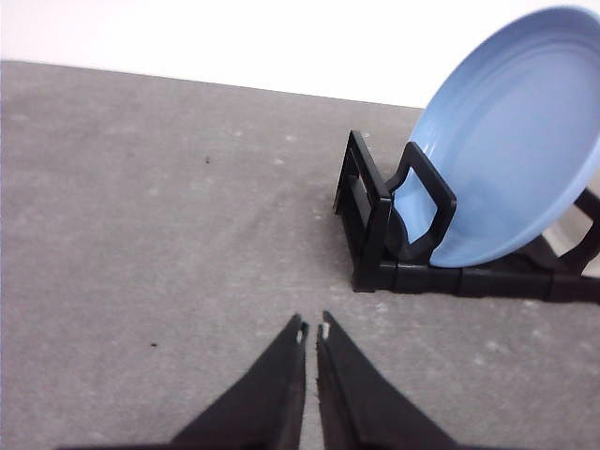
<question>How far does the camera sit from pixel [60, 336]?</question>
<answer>244 millimeters</answer>
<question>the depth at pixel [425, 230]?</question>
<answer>347 millimeters</answer>
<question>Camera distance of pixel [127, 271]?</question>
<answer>296 millimeters</answer>
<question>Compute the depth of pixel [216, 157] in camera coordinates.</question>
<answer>467 millimeters</answer>
